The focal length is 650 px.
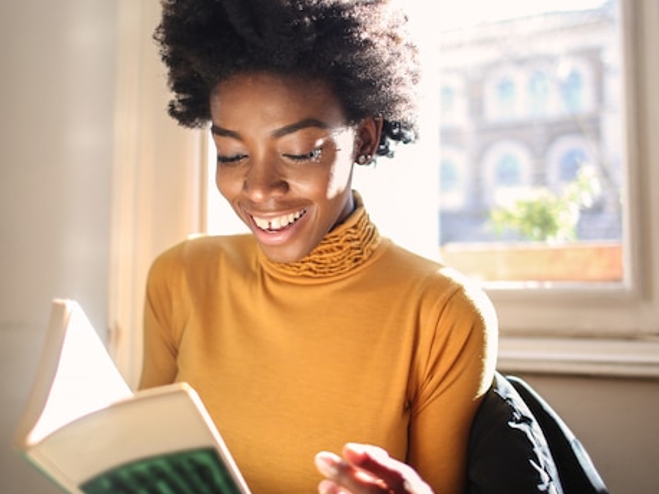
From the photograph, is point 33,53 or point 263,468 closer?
point 263,468

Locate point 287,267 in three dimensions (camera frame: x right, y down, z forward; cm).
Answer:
(-6, 3, 98)

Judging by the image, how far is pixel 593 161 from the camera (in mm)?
1570

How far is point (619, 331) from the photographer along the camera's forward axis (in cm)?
130

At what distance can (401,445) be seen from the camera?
2.88ft

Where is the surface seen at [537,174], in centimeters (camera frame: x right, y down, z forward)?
(59, -21, 188)

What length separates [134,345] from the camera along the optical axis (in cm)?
138

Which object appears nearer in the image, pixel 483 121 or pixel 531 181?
pixel 531 181

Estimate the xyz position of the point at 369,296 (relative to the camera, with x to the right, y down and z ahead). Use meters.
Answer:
(0.06, 0.07, 0.94)

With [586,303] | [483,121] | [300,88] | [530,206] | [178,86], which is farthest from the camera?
[483,121]

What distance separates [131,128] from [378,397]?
85cm

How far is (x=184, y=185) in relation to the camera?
138 centimetres

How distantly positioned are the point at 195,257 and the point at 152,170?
39 centimetres

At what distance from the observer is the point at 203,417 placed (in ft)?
1.92

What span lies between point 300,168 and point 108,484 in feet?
1.42

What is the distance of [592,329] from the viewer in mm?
1331

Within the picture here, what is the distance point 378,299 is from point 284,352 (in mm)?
155

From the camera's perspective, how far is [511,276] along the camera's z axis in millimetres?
1621

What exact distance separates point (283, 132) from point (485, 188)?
4.20 ft

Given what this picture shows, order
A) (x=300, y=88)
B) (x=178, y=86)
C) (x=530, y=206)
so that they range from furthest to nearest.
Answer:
1. (x=530, y=206)
2. (x=178, y=86)
3. (x=300, y=88)

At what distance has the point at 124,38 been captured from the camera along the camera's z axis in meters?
1.42

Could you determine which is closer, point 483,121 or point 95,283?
point 95,283

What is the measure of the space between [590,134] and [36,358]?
1.40 m
